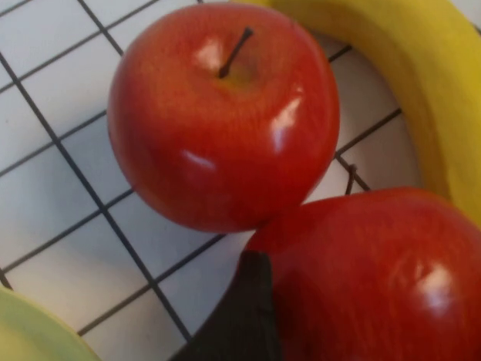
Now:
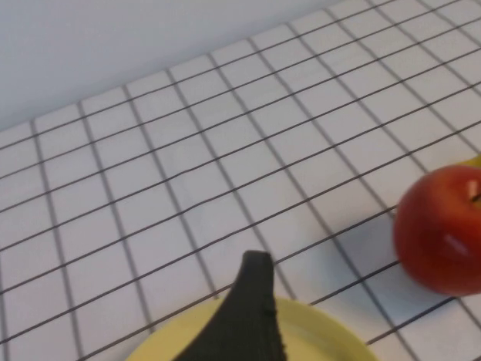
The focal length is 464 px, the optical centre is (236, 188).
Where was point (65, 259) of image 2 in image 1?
out of view
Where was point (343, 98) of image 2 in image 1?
out of view
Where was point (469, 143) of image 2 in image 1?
out of view
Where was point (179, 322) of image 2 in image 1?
out of view
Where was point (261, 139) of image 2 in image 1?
out of view
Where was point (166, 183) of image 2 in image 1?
out of view
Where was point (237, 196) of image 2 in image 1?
out of view
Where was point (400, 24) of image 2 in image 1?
out of view
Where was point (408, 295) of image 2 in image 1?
[171, 226]
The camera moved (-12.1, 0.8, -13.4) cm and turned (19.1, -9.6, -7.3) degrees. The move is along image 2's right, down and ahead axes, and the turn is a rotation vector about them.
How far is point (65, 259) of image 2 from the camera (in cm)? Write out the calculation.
Same point in image 1: out of view, so can't triangulate
Depth ≈ 39.1 cm
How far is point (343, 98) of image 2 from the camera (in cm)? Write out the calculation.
Same point in image 1: out of view, so can't triangulate
Depth ≈ 46.3 cm
